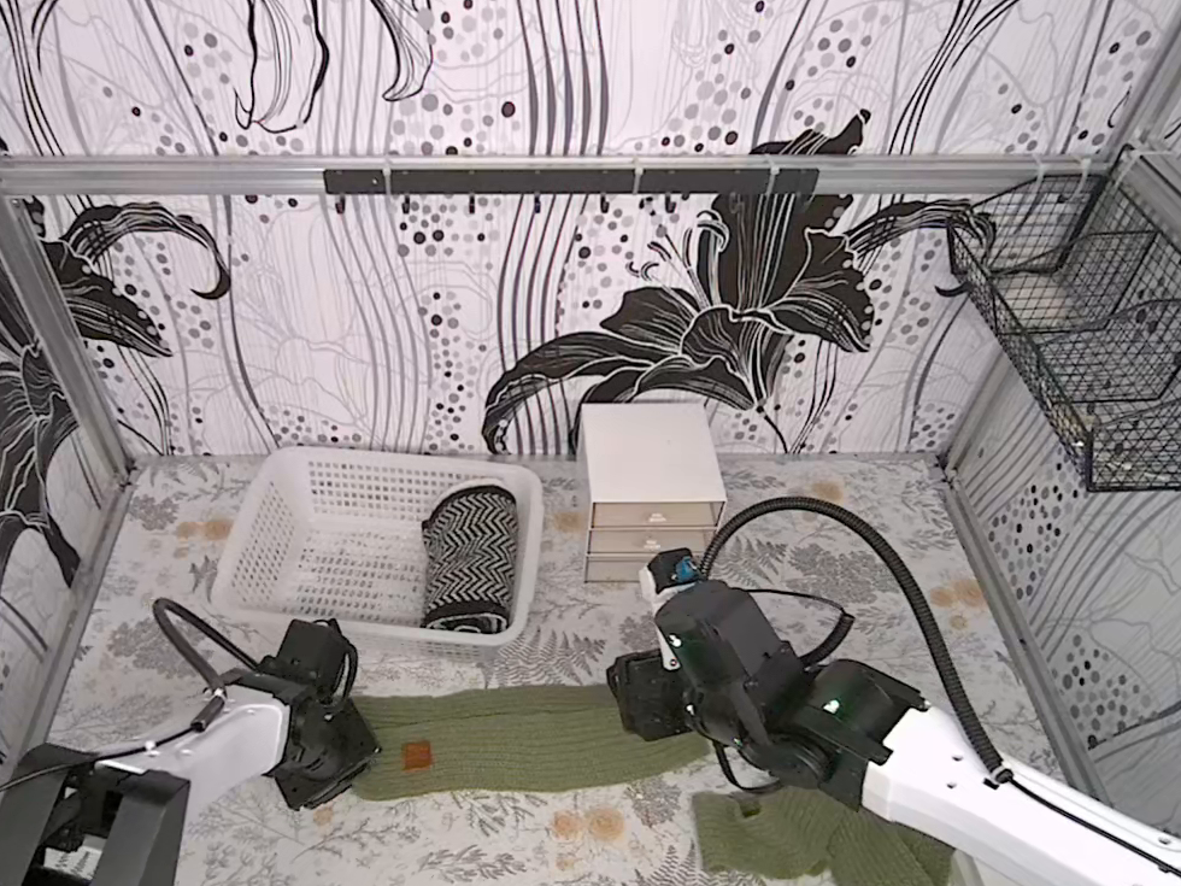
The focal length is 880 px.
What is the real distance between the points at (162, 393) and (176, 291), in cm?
17.0
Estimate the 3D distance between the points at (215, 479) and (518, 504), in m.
0.437
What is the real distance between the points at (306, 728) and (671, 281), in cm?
70.1
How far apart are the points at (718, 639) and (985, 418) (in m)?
0.821
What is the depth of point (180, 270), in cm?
104.1
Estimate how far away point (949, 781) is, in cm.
50.2
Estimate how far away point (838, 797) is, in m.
0.553
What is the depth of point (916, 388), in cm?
119.0
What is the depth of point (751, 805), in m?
0.883
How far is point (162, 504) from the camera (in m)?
1.189
